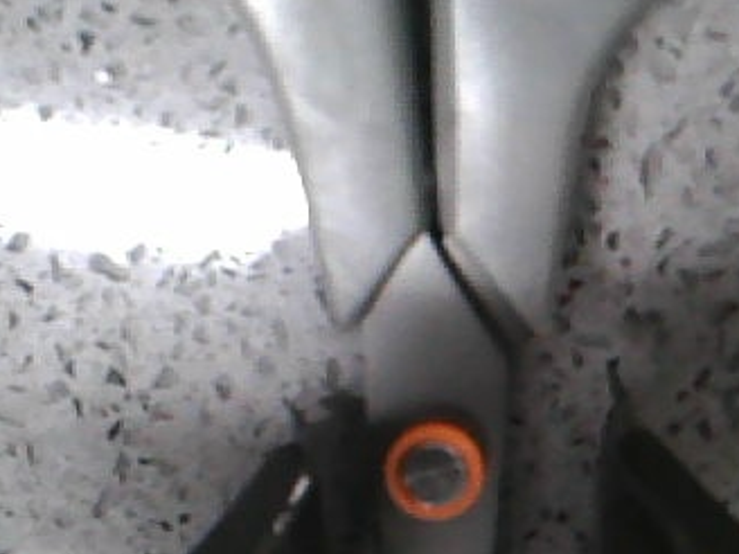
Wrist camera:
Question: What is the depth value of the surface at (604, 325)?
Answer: approximately 119 millimetres

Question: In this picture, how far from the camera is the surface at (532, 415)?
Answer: approximately 122 millimetres

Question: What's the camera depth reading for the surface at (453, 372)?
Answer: approximately 113 millimetres

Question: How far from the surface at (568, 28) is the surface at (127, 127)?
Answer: approximately 48 millimetres

